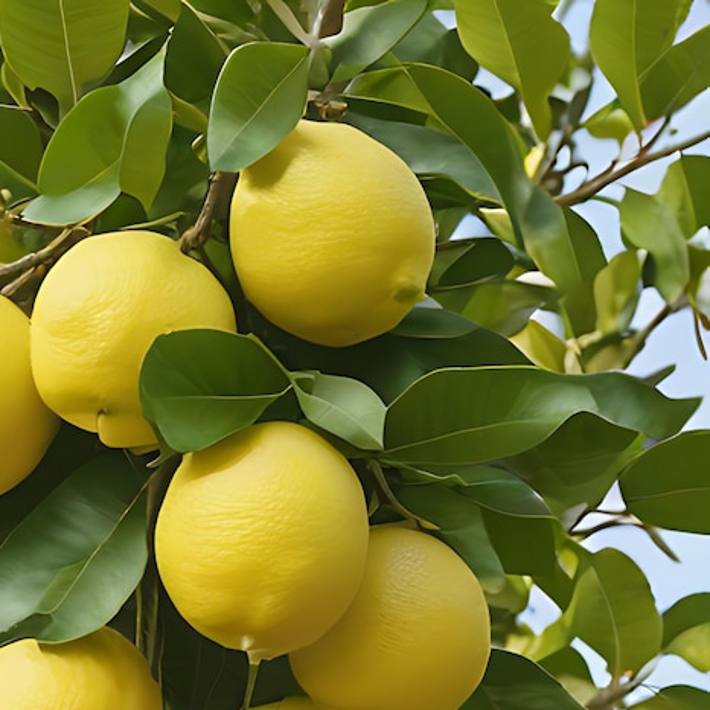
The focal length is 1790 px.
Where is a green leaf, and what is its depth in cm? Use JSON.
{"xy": [515, 410], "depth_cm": 61.2}
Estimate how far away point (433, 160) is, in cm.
67.6
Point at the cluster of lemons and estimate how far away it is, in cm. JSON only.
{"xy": [209, 529], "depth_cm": 57.9}
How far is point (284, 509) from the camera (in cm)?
57.2
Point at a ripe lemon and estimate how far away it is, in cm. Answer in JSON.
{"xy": [264, 537], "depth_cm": 57.1}
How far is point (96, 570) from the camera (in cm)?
62.3
